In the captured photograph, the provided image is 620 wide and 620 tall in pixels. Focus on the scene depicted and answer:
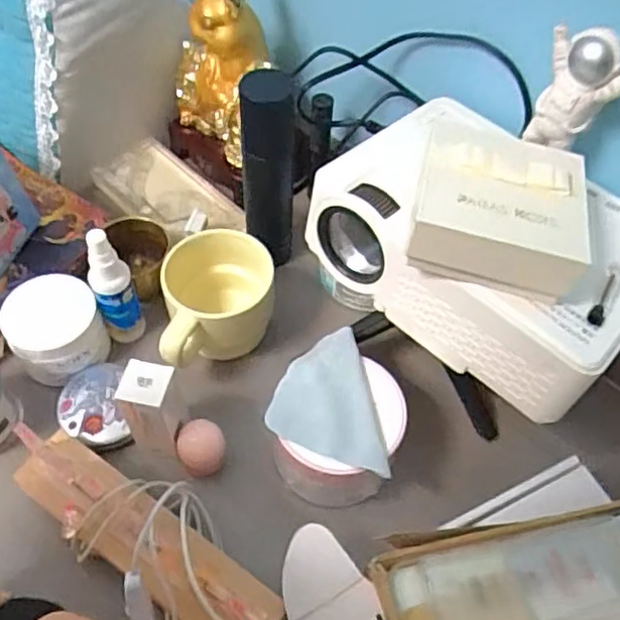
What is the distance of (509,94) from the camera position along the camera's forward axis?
45.7 centimetres

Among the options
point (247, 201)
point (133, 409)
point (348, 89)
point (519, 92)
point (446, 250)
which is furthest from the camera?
point (247, 201)

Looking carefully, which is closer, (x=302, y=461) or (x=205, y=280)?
(x=302, y=461)

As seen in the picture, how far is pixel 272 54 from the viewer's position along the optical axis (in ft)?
1.723

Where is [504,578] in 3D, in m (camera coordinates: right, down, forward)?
(0.108, 0.149, 0.353)

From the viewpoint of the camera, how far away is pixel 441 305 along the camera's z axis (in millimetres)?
387

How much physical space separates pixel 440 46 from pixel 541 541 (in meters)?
0.349

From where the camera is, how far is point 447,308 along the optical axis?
0.384 meters

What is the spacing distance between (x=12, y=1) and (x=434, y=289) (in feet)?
1.410

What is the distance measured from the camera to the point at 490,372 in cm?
38.8

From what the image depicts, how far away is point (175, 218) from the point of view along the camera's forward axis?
600mm

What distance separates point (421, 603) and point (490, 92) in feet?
1.138

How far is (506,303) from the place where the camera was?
354 millimetres

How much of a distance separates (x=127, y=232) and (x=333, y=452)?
0.277m

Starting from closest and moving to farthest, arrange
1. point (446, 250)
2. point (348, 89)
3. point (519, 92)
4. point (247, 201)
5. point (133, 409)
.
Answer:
point (446, 250) → point (133, 409) → point (519, 92) → point (348, 89) → point (247, 201)

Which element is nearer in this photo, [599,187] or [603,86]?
[603,86]

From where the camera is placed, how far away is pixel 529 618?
344 millimetres

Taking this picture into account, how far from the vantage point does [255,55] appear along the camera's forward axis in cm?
53.3

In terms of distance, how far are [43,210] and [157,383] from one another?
0.261 metres

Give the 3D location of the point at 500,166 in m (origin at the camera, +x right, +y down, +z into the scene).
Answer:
(0.110, -0.082, 0.364)

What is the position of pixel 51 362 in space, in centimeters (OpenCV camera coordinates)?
(-19.3, 3.9, 47.3)

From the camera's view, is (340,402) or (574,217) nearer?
(574,217)

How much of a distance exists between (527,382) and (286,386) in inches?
6.16
